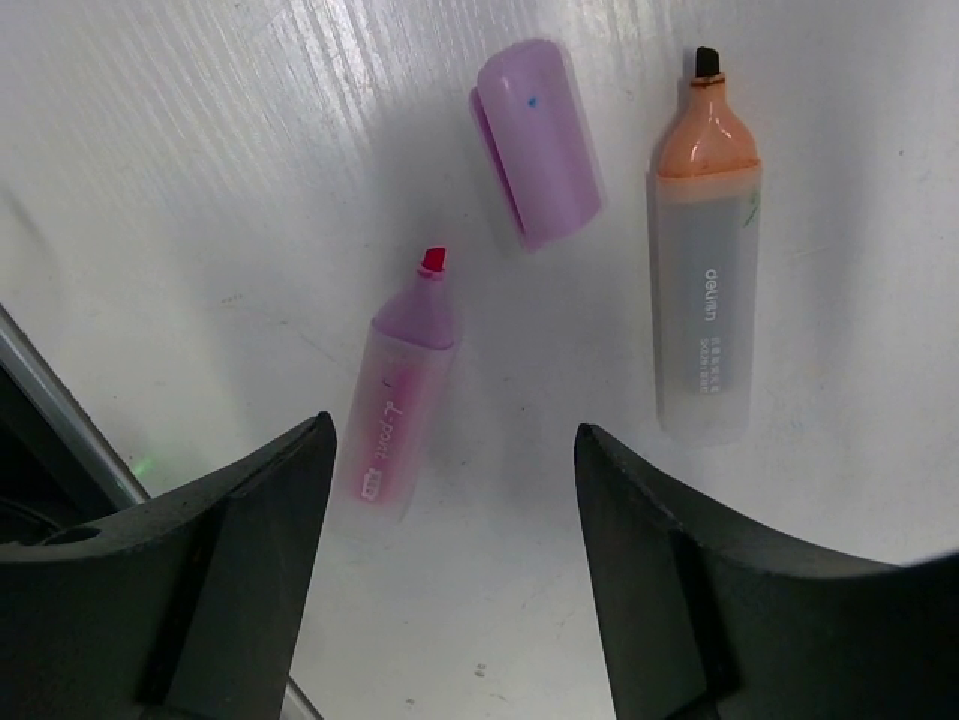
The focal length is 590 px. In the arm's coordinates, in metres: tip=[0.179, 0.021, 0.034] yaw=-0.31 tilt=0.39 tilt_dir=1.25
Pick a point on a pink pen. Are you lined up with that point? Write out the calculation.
Pink pen: pixel (411, 341)
Spot straight below the gripper: (458, 374)
Offset right in the picture: about -0.013 m
Offset up in the picture: about 0.014 m
Picture right, in the arm's axes = (cos(yaw), sin(yaw)) = (cos(-0.31), sin(-0.31)) = (0.952, -0.305)
Picture up, in the arm's axes = (-sin(yaw), cos(yaw)) = (0.305, 0.952)
Move = offset right * picture right + offset up * picture up = -0.013 * (0.952, -0.305) + 0.014 * (0.305, 0.952) = (-0.008, 0.017) m
Target = tip + move = (0.179, 0.021) + (-0.008, 0.017) = (0.171, 0.038) m
Distance to move = sqrt((-0.008)^2 + 0.017^2) = 0.019 m
Lined up (within 0.02 m)? 0.019 < 0.02, so yes
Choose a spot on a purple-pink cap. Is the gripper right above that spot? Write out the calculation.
Purple-pink cap: pixel (520, 98)
Spot straight below the gripper: (458, 374)
Offset right in the picture: about 0.014 m
Offset up in the picture: about 0.077 m
Picture right, in the arm's axes = (cos(yaw), sin(yaw)) = (cos(-0.31), sin(-0.31)) = (0.952, -0.305)
Picture up, in the arm's axes = (-sin(yaw), cos(yaw)) = (0.305, 0.952)
Move = offset right * picture right + offset up * picture up = 0.014 * (0.952, -0.305) + 0.077 * (0.305, 0.952) = (0.037, 0.069) m
Target = tip + move = (0.179, 0.021) + (0.037, 0.069) = (0.216, 0.090) m
Distance to move = sqrt(0.037^2 + 0.069^2) = 0.078 m
Lined up (within 0.02 m)? 0.078 >= 0.02, so no
